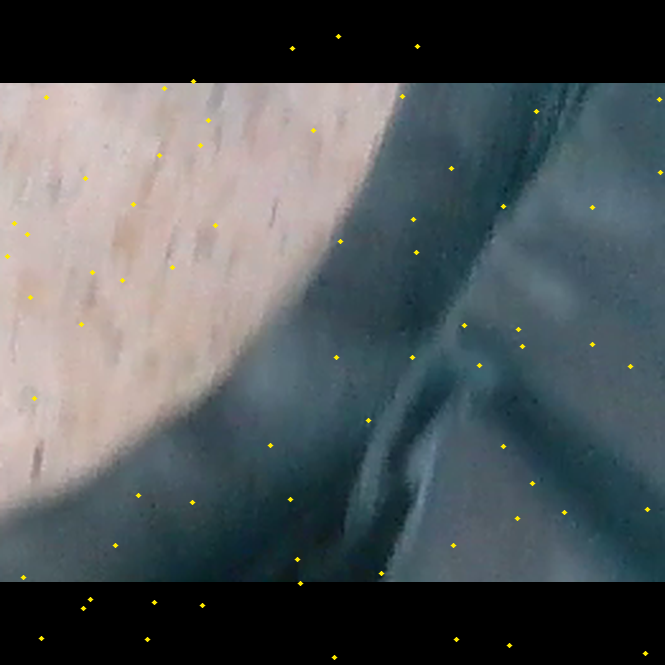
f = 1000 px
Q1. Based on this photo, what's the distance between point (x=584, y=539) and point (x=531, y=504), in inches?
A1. 0.5in

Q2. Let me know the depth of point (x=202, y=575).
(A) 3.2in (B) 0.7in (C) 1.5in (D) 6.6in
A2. (D)

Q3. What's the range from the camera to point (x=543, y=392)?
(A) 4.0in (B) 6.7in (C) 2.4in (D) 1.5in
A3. (B)

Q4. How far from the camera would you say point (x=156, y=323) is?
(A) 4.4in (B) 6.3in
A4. (B)

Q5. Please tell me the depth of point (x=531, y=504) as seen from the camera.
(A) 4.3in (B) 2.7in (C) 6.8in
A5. (C)

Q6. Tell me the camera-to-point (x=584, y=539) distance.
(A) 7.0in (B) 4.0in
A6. (A)

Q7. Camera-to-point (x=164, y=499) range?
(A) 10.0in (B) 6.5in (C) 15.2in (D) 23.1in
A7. (B)

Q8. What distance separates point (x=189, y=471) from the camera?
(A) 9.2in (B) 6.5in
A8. (B)

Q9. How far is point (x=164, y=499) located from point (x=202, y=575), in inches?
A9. 0.6in

